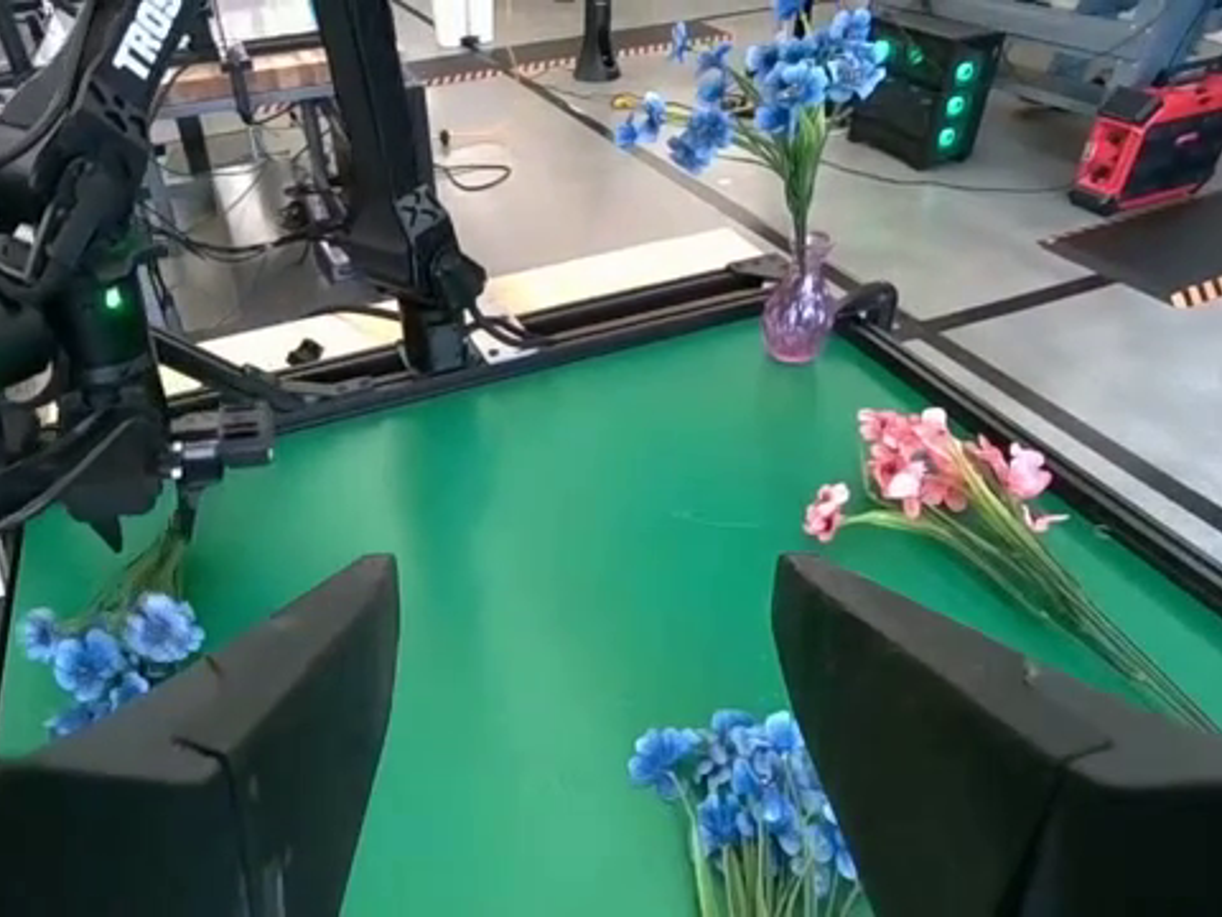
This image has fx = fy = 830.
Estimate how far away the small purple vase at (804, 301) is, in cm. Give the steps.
True size ≈ 10.8 cm
Edges: (779, 361), (829, 244)
Size in pixels = √((829 − 779)² + (361 − 244)²) = 127 px
Distance = focal length × true size / size in pixels = 830 × 10.8 / 127 = 70.6 cm
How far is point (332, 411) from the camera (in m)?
0.71
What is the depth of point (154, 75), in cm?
43.5
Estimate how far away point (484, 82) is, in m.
4.45
